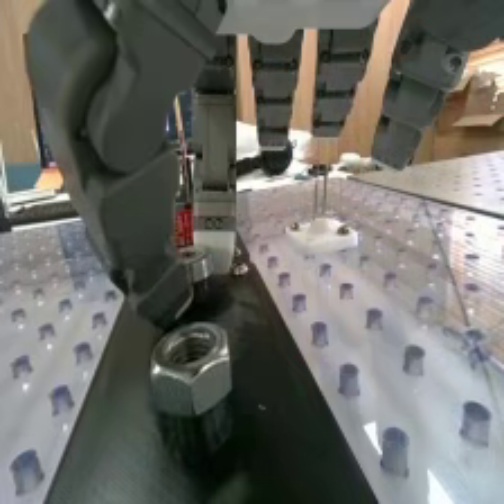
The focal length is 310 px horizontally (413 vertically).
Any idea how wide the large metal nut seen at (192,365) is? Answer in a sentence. A gripper closing on the large metal nut seen at (192,365) needs an opening of about 1.8 cm.
